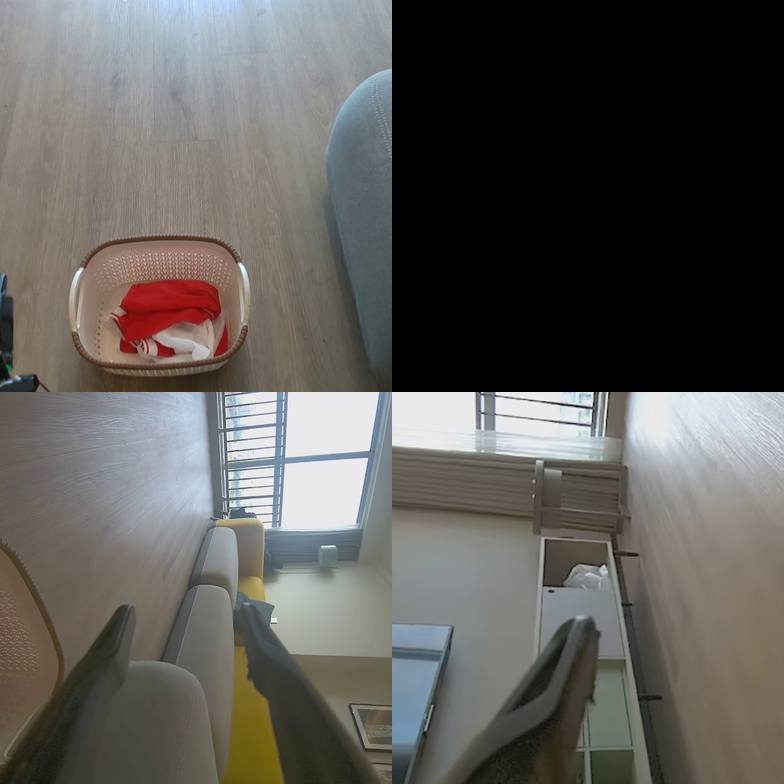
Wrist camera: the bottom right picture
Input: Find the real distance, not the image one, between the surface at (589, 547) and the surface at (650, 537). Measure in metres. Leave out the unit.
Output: 0.35
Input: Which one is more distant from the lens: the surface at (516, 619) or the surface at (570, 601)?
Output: surface at (516, 619)
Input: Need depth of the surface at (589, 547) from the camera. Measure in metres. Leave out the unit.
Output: 2.91
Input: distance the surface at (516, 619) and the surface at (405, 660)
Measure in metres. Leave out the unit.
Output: 0.57
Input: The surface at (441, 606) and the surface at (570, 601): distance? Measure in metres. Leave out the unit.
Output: 0.83
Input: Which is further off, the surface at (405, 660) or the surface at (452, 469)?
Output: surface at (452, 469)
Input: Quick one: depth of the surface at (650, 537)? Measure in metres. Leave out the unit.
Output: 2.71
